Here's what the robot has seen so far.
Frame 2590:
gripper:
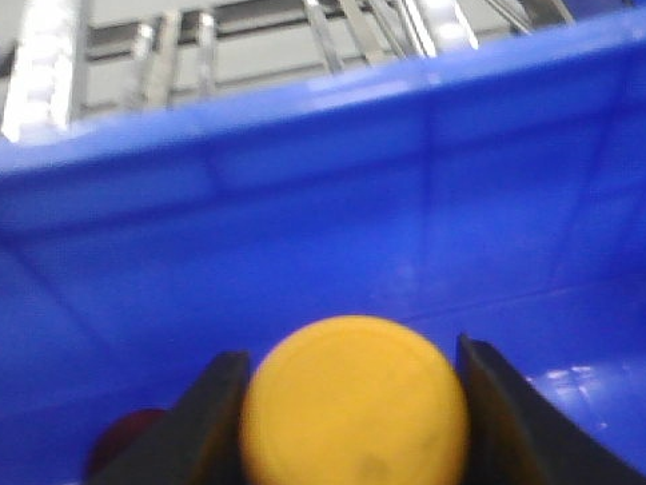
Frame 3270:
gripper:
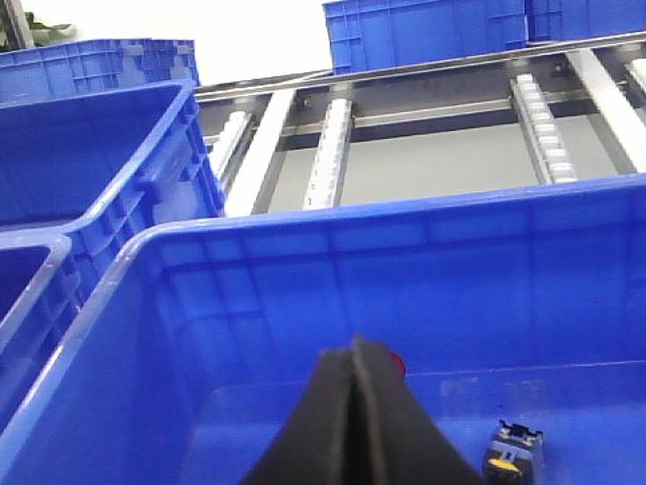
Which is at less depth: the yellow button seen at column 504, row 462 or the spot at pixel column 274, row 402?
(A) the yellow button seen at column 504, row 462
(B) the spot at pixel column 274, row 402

(A)

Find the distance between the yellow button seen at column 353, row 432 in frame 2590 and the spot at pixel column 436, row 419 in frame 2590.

0.5in.

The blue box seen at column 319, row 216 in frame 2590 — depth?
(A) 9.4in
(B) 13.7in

(A)

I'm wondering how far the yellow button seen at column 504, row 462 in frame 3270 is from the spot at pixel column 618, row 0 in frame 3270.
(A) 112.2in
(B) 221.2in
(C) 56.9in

(C)

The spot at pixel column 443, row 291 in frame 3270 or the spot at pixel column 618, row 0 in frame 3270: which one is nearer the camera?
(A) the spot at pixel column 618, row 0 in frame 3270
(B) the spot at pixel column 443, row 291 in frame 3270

(B)

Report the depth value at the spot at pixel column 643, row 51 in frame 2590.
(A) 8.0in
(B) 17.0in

(A)

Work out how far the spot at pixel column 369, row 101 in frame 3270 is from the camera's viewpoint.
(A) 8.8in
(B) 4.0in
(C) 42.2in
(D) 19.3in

(C)

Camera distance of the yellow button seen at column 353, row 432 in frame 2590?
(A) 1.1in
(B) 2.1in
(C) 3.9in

(C)

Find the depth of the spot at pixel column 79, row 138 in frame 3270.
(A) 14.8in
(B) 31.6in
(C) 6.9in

(B)

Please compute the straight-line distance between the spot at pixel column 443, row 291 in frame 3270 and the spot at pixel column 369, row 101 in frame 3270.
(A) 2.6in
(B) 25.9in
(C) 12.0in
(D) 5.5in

(B)

